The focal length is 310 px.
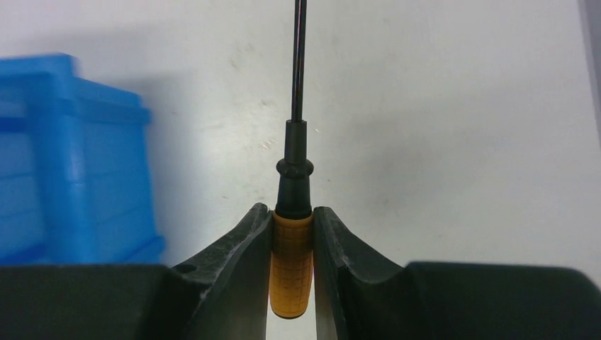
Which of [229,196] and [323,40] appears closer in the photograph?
[323,40]

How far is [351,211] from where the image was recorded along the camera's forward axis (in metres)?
0.325

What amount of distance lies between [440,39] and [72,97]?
1.055 feet

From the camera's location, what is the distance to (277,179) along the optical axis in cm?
32.5

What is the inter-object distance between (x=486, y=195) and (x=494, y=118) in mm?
79

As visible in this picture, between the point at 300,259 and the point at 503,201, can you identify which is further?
the point at 503,201

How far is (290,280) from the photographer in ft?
0.423

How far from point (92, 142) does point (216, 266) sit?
0.729ft

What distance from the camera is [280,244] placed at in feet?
0.408

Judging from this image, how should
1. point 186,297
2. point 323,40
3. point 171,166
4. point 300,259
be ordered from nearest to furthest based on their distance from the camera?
point 186,297 < point 300,259 < point 323,40 < point 171,166

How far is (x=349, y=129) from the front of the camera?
315mm

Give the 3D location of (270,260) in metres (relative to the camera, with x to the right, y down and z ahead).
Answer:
(-0.012, 0.039, 0.134)

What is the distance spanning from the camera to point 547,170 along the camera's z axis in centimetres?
31.2

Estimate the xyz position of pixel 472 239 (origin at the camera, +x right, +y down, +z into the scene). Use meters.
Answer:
(0.185, 0.074, 0.323)

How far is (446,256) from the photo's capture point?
1.072 feet

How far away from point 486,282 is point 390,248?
315 millimetres

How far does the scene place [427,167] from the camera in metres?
0.317

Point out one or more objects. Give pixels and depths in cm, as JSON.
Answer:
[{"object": "screwdriver", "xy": [293, 263], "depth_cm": 12.6}, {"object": "bin", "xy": [67, 163], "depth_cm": 21.8}]
